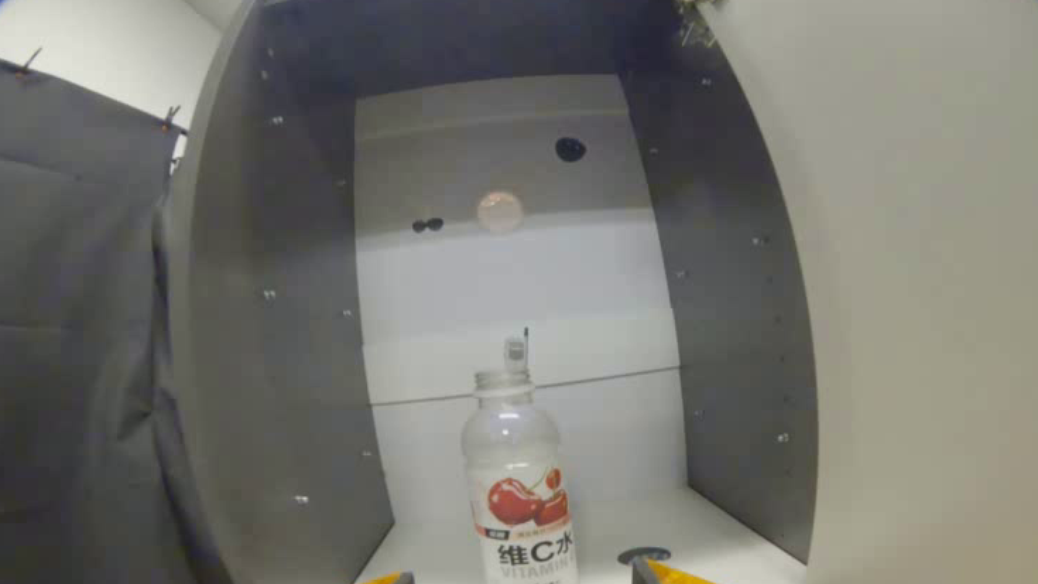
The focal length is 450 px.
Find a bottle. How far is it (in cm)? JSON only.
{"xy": [521, 530], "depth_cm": 26.3}
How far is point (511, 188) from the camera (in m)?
0.544
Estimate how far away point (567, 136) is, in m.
0.551
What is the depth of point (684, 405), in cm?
51.8
